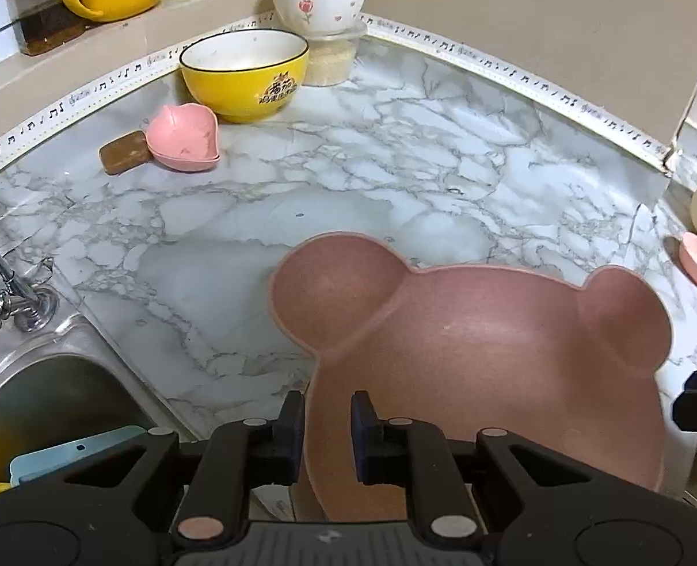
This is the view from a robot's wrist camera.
estimated depth of pixel 252,99 (centimetres): 37.7
spatial distance pixel 210,18 to pixel 17,228 (centimetres): 31.1
distance from pixel 136,393 to pixel 252,99 (centimetres): 28.0
